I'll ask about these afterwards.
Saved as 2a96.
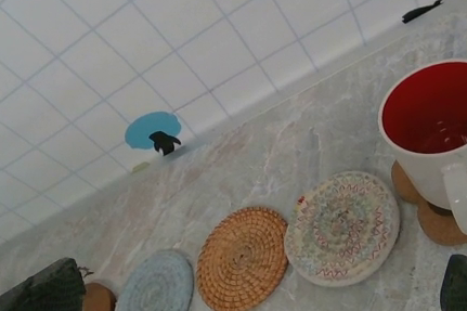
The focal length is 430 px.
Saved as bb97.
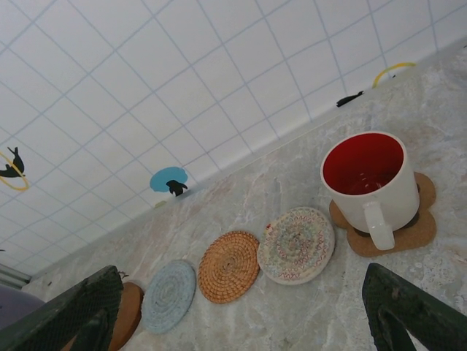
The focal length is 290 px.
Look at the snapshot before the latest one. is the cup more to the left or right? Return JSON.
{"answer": "right"}
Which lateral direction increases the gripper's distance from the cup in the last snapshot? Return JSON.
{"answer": "left"}
